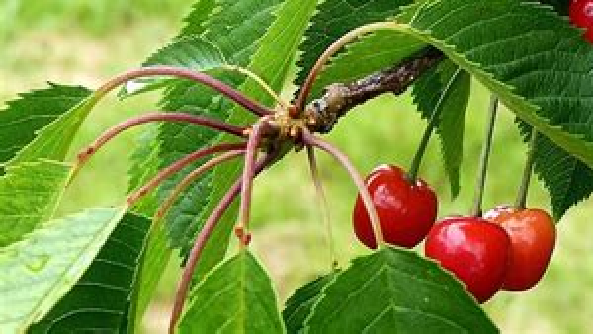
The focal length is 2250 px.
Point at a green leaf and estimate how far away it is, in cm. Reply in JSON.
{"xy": [445, 113], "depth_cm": 58.0}
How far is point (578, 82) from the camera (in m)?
0.497
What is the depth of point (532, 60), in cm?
49.5
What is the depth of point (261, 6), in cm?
55.7
